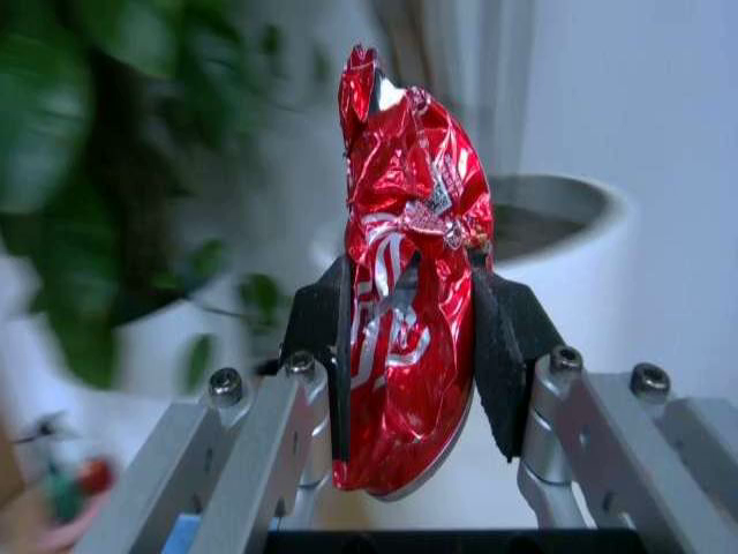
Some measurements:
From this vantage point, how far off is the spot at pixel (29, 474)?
The distance between the lens and the spot at pixel (29, 474) is 42.2 inches.
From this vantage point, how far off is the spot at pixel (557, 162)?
The distance between the lens and the spot at pixel (557, 162) is 30.2 inches.
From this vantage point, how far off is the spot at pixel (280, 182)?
The distance between the lens and the spot at pixel (280, 182) is 44.3 inches.
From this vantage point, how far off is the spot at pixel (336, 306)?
The distance between the lens and the spot at pixel (336, 306) is 4.3 inches.
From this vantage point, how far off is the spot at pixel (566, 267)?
The distance between the lens and the spot at pixel (566, 267) is 13.8 inches.
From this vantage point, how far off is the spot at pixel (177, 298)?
The distance between the lens and the spot at pixel (177, 298) is 30.0 inches.
